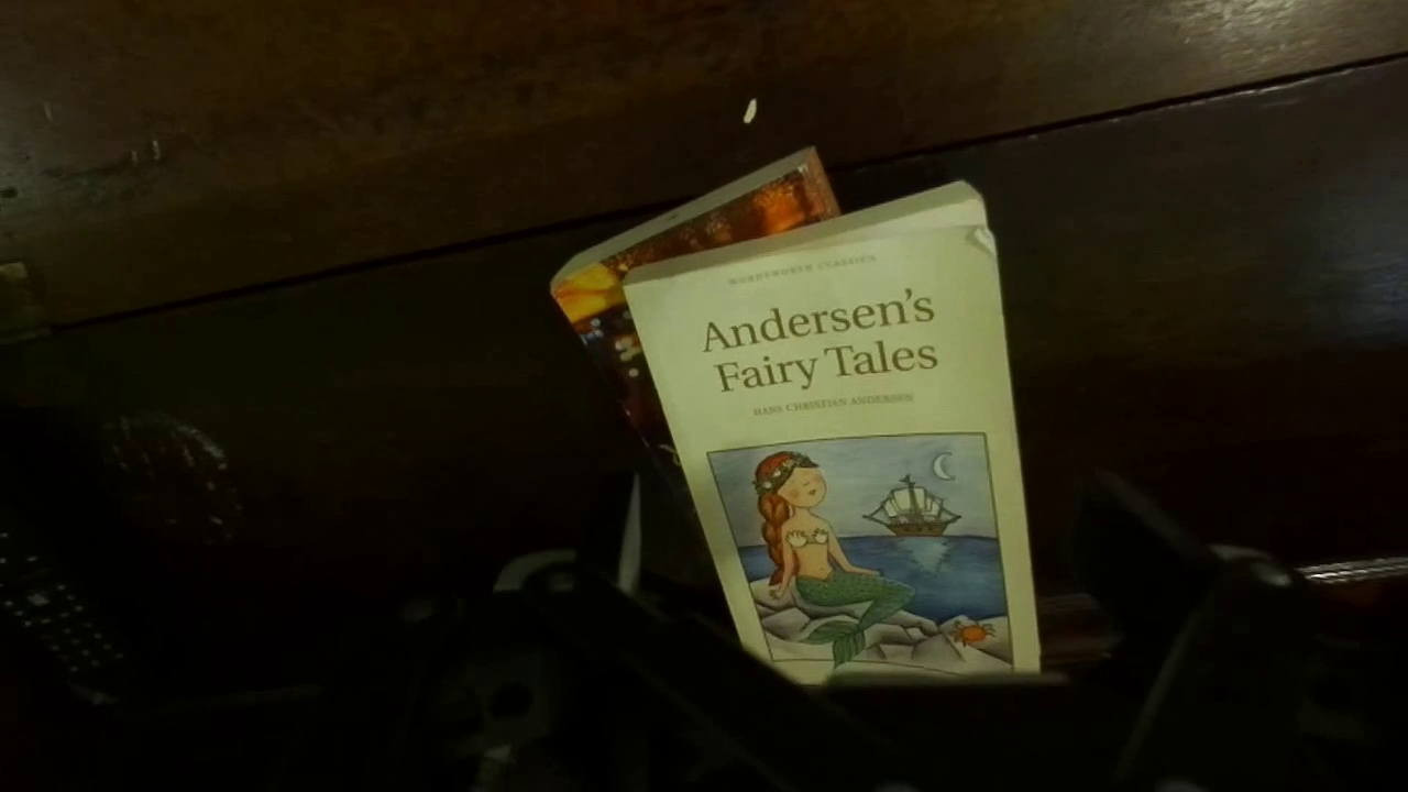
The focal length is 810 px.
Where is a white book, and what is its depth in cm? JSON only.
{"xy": [823, 339], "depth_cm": 27.8}
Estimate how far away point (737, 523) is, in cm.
32.5
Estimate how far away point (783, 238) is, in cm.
28.0
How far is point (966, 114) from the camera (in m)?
0.30
